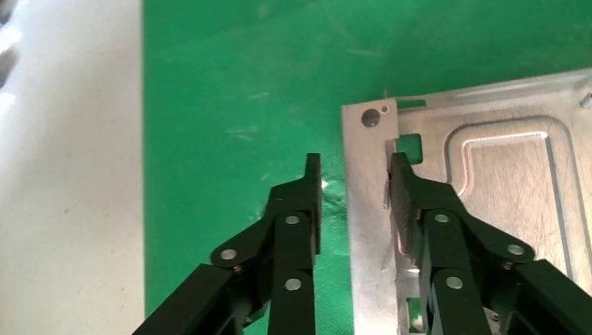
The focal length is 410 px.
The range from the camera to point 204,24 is 260 millimeters.
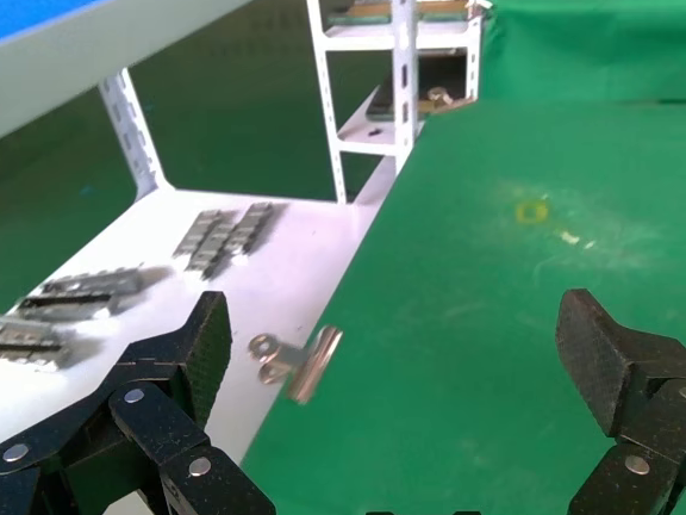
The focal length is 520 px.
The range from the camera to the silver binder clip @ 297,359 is 409 millimeters.
